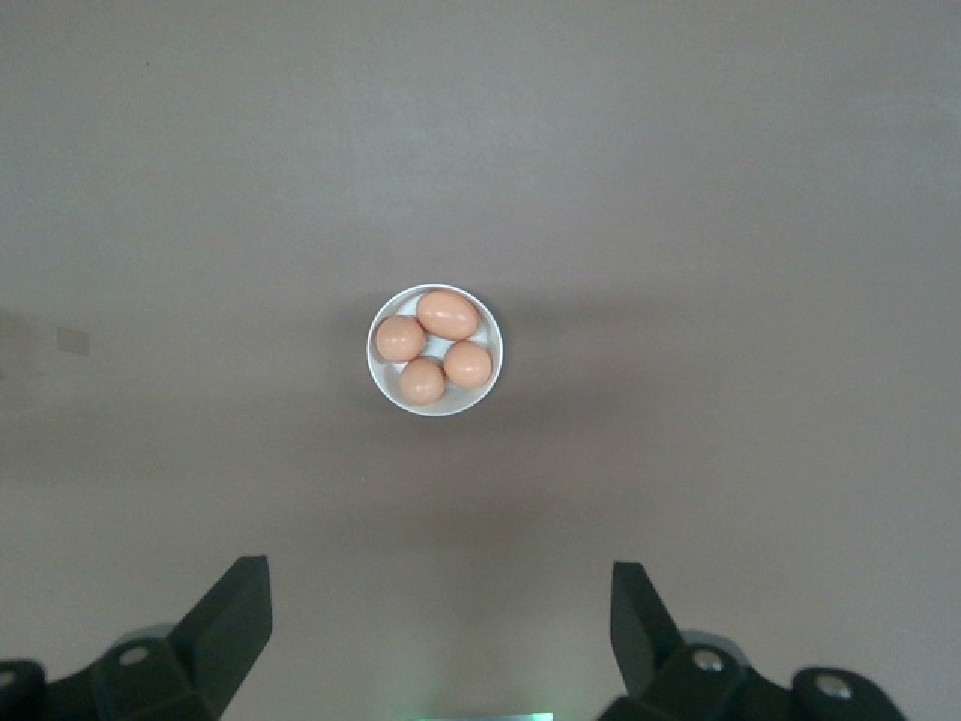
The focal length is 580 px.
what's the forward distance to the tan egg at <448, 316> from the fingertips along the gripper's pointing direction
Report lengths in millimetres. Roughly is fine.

356 mm.

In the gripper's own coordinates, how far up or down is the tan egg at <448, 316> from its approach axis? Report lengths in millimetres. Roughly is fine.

Up 60 mm.

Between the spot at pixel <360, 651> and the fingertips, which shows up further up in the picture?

The fingertips.

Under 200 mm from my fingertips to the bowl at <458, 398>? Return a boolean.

False

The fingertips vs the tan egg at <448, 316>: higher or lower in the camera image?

Lower.

